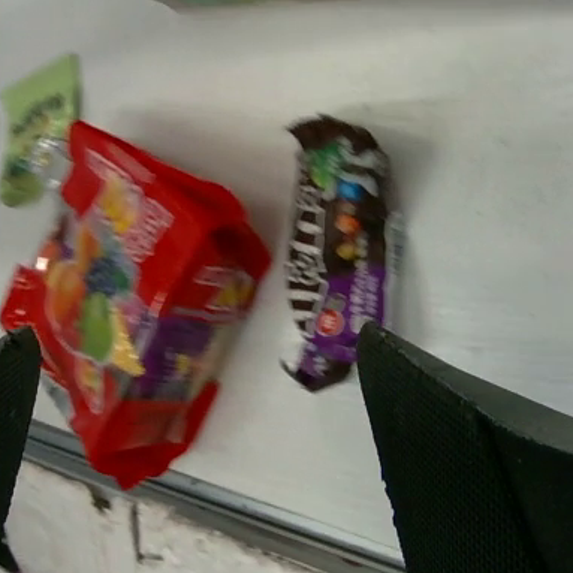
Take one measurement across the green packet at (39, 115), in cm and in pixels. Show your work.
Physical span ~ 9.1 cm
Endpoints: (37, 199), (41, 69)
Span in pixels = sqrt((41 - 37)**2 + (199 - 69)**2) = 130 px
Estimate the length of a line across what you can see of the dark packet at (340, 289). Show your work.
Physical span ~ 10.5 cm
Endpoints: (338, 381), (346, 123)
Span in pixels = sqrt((346 - 338)**2 + (381 - 123)**2) = 258 px
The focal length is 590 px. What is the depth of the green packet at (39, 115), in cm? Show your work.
Depth = focal length * physical span / span in pixels = 590 * 9.1 / 130 = 41.3 cm
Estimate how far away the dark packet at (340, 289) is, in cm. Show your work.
Depth = focal length * physical span / span in pixels = 590 * 10.5 / 258 = 24.0 cm
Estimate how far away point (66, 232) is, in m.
0.33
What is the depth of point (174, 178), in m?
0.26
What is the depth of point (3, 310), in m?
0.36
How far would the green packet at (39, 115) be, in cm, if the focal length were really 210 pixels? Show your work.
Depth = focal length * physical span / span in pixels = 210 * 9.1 / 130 = 14.7 cm
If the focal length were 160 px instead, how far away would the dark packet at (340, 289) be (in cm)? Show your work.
Depth = focal length * physical span / span in pixels = 160 * 10.5 / 258 = 6.5 cm
